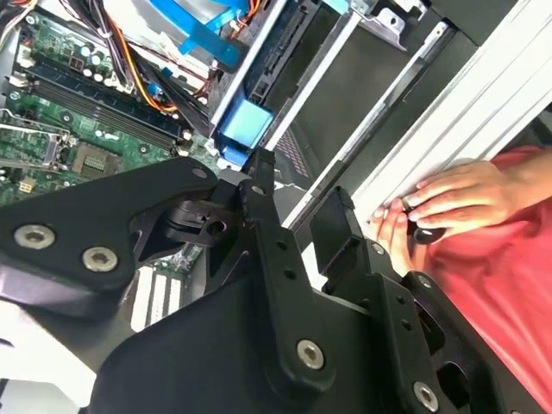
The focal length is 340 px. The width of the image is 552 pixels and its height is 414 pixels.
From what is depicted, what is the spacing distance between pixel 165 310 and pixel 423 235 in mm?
359

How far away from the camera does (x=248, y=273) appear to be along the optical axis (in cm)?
8.8

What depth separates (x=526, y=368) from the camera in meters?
0.595

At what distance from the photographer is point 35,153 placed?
1.136 ft

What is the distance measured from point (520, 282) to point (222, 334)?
2.363 feet

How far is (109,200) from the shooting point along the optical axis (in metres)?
0.082

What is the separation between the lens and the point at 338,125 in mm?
277

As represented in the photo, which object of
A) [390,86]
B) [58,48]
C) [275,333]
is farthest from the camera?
[58,48]

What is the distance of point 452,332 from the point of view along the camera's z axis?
0.332 ft

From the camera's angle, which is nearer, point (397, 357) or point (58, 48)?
point (397, 357)

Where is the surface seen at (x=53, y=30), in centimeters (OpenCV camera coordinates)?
(-18.8, -14.8, 28.7)

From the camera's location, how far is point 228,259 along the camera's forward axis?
107 mm

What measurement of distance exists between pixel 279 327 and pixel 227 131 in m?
0.167

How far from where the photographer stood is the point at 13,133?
330 millimetres

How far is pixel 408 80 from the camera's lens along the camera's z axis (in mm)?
201

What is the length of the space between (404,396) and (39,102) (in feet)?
1.235

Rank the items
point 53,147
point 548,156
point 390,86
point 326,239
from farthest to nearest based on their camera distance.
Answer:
point 548,156
point 53,147
point 390,86
point 326,239

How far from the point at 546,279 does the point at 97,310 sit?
0.729 metres

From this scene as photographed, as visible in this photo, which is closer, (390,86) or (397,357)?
(397,357)

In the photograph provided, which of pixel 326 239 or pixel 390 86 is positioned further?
pixel 390 86

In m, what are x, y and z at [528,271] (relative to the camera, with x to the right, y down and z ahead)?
(0.455, 0.120, 0.606)

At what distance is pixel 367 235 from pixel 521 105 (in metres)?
0.257

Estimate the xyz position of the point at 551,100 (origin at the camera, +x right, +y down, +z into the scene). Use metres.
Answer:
(0.355, -0.133, 0.433)
